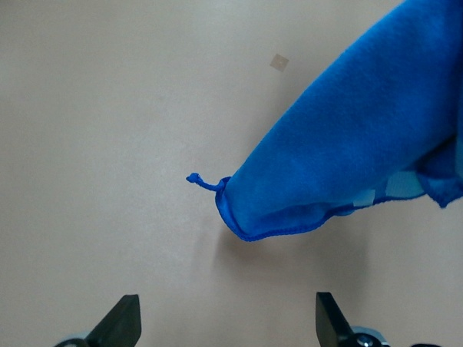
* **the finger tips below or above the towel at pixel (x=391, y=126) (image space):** below
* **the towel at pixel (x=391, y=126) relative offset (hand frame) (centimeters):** 8 right, 9 up, 1 back
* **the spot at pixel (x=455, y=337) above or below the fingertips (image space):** below
